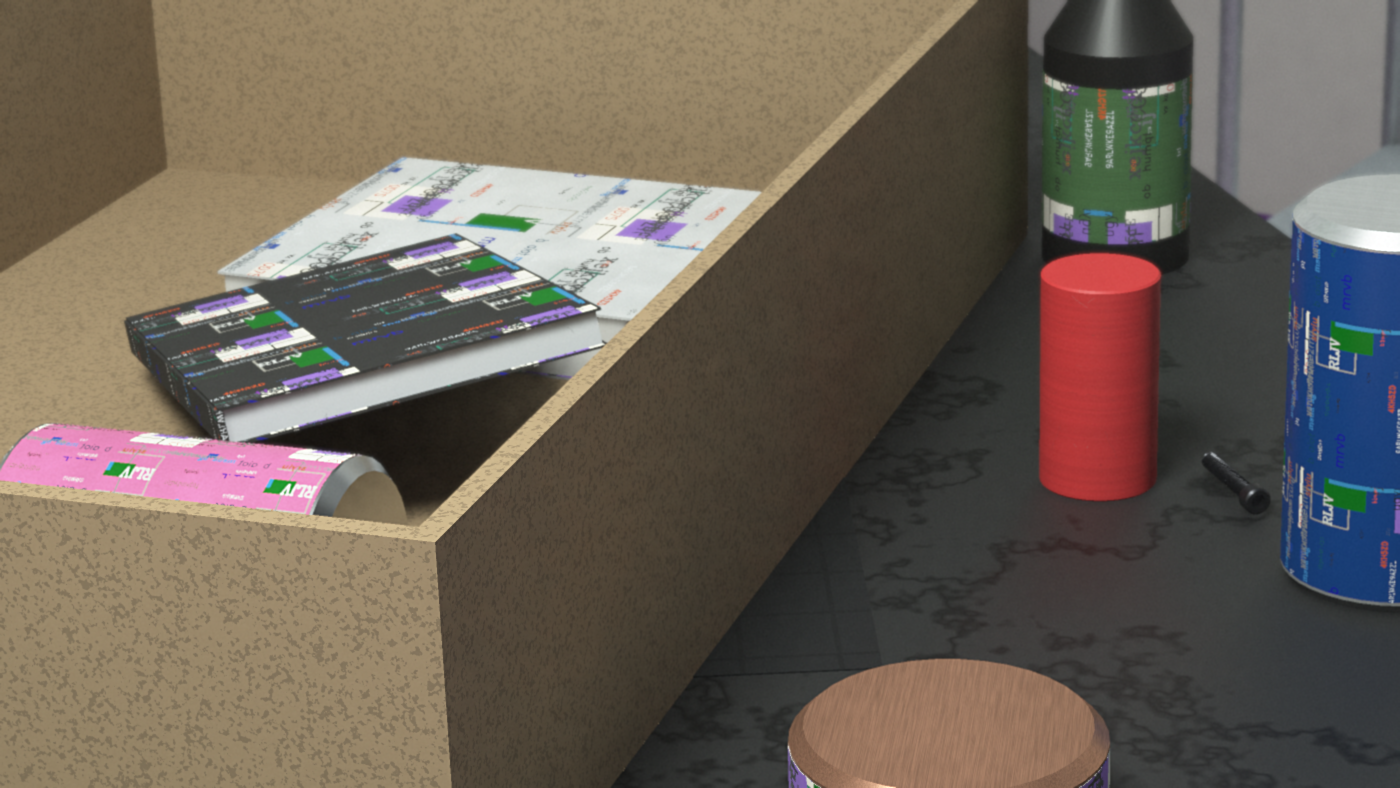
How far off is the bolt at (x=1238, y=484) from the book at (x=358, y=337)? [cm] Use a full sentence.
The real-world distance between the book at (x=358, y=337) and the bolt at (x=1238, y=484) is approximately 29.6 centimetres.
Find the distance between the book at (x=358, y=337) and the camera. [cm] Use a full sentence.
The book at (x=358, y=337) is at a depth of 108.0 centimetres.
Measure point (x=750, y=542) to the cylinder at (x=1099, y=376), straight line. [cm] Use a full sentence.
In the real scene, point (x=750, y=542) and the cylinder at (x=1099, y=376) are separated by 13.7 centimetres, point to point.
